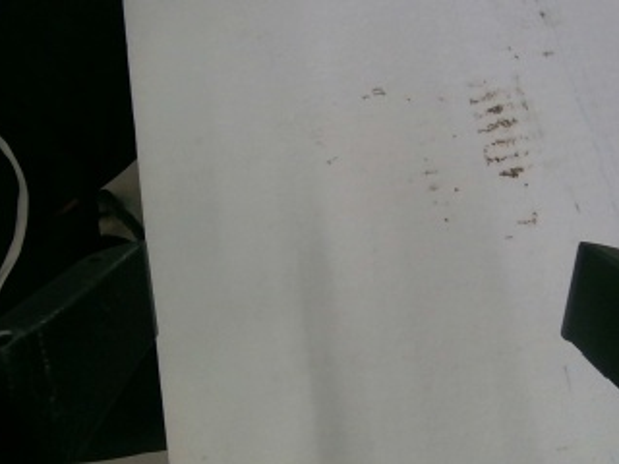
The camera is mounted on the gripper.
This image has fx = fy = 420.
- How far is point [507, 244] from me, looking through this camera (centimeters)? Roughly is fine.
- 26 centimetres
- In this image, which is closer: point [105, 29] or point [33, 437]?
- Point [33, 437]
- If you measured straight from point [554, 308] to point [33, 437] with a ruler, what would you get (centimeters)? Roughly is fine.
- 27 centimetres
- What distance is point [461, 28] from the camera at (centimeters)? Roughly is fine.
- 29 centimetres
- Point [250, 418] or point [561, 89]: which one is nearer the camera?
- Point [250, 418]
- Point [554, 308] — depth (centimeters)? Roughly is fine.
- 25 centimetres
